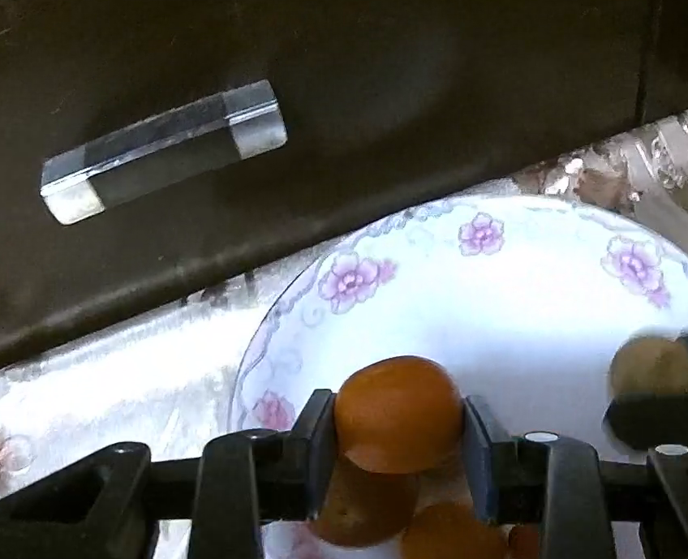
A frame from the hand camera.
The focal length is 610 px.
Would you say the white floral plate @ (x=557, y=287) is behind the point at (x=457, y=421), depth-wise, from the camera's view? Yes or no? Answer: yes
For my depth test, please say which of the point at (x=281, y=95) and the small orange fruit @ (x=449, y=538) is the farther object. Reply in plain English. Answer: The point at (x=281, y=95) lies farther out.
What's the 3D distance the dark red tomato @ (x=364, y=505) to the small orange fruit @ (x=449, y=538)? [millimetres] Reply in plain English. Answer: Around 27mm, point to point.
What's the distance from my viewpoint to the dark red tomato @ (x=364, y=505)? [millimetres] Reply in plain English. Answer: The camera is 165mm from the dark red tomato @ (x=364, y=505).
